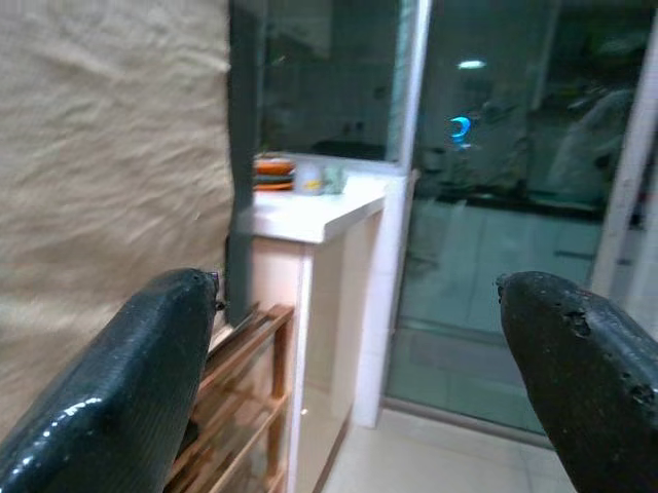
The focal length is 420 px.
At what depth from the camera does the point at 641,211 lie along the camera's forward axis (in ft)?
3.52

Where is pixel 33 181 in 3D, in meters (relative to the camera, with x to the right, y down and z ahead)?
(-0.196, -0.040, 0.272)

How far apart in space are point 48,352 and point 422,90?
1130mm

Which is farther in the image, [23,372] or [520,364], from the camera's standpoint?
[23,372]

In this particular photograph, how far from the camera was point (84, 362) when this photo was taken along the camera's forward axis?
0.202 ft

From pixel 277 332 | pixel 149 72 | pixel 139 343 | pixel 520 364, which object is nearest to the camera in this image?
pixel 139 343

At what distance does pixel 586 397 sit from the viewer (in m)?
0.07

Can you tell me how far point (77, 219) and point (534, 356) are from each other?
1.049 ft

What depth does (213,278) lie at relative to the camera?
0.316 feet

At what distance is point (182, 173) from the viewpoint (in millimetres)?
409

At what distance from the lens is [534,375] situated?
0.280 feet

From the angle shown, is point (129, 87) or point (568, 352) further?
point (129, 87)

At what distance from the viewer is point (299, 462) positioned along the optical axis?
0.84 m

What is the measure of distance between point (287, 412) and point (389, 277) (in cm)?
47.7

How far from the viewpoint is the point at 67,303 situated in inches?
12.09

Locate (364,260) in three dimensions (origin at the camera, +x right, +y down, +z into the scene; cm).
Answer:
(8.5, 4.7, 105.1)

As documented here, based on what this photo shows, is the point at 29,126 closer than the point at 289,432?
Yes

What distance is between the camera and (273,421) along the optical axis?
0.77 m

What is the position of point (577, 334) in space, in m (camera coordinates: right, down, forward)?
(0.042, 0.016, 0.071)

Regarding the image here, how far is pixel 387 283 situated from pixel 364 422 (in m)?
0.44

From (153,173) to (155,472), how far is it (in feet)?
1.13

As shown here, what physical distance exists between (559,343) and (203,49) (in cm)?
44.4

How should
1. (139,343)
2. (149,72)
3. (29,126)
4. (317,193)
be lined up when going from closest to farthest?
(139,343) < (29,126) < (149,72) < (317,193)
